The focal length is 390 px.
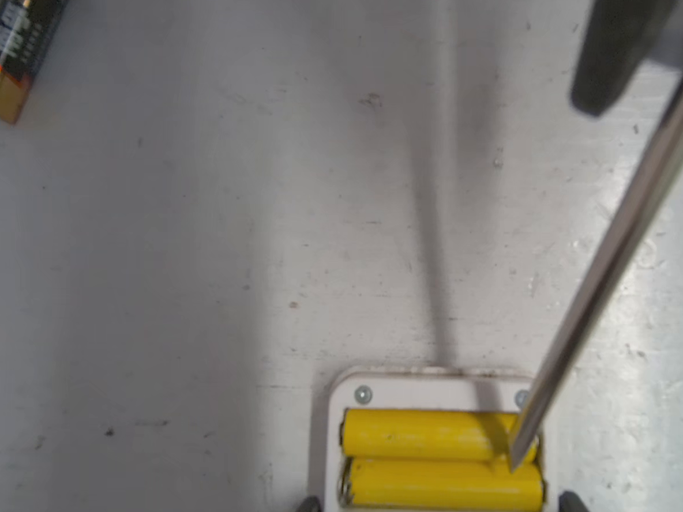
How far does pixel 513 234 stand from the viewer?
9.4 cm

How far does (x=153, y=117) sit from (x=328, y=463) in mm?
97

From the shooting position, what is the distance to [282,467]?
9.9 cm

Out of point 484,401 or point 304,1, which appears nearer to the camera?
point 484,401

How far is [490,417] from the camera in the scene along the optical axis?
0.261 ft

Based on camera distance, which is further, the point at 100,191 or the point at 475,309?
the point at 100,191

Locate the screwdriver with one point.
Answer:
(610, 277)

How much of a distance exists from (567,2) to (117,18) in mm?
124

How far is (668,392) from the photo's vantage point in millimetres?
80

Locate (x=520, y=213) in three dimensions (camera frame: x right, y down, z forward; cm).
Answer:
(4.7, -1.0, 9.5)

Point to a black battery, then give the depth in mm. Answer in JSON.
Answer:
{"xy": [17, 32], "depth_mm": 127}

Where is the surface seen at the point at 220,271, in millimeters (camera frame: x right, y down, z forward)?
(-30, 5, 110)

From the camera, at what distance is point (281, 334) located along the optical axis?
104 millimetres

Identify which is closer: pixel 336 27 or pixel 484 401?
pixel 484 401

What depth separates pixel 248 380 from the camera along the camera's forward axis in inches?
4.08

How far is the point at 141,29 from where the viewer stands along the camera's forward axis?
126 millimetres

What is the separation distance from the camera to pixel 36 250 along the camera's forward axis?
0.122 m

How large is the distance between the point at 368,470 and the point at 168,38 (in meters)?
0.119

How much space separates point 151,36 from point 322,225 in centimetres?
7.0
